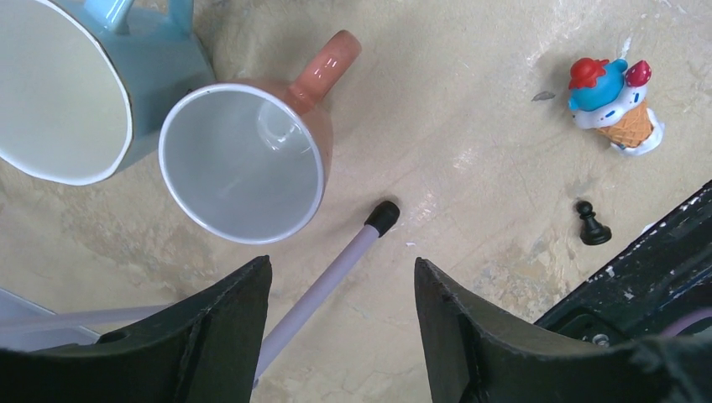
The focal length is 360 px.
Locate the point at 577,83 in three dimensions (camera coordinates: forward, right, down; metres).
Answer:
(0.211, 0.127, -0.071)

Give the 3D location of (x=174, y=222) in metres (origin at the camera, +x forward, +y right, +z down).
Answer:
(0.311, -0.163, 0.015)

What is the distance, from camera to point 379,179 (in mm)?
279

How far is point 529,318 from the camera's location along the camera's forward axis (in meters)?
0.327

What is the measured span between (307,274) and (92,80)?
21.3 cm

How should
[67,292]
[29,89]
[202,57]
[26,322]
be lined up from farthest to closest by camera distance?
1. [67,292]
2. [26,322]
3. [202,57]
4. [29,89]

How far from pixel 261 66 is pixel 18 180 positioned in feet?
0.795

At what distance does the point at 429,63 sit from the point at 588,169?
0.141 meters

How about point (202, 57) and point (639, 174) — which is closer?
point (202, 57)

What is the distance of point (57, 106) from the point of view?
17.4 cm

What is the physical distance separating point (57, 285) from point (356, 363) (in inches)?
12.21

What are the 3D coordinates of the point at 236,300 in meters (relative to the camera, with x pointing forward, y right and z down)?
(0.103, -0.036, 0.028)

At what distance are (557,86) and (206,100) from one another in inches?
8.53

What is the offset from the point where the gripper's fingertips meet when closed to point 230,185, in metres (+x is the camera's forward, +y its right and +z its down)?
(0.063, -0.069, -0.035)

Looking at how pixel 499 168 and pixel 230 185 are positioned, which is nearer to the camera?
pixel 230 185

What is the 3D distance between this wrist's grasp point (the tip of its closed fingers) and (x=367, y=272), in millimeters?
174

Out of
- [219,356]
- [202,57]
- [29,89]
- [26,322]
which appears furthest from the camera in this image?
[26,322]

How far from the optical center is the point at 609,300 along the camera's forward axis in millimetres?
308

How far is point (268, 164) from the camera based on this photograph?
0.259 meters

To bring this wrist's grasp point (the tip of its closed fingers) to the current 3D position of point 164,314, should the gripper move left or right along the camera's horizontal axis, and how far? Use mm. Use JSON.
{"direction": "left", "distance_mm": 40}

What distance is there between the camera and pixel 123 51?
15.4 centimetres

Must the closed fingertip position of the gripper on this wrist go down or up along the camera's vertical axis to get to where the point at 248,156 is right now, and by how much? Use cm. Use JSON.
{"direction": "up", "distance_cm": 5.6}

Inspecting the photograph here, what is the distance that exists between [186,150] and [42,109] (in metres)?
0.068

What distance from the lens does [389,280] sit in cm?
32.1

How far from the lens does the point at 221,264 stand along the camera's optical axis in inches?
12.89

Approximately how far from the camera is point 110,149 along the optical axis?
6.81 inches

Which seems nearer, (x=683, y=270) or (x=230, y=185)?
(x=230, y=185)
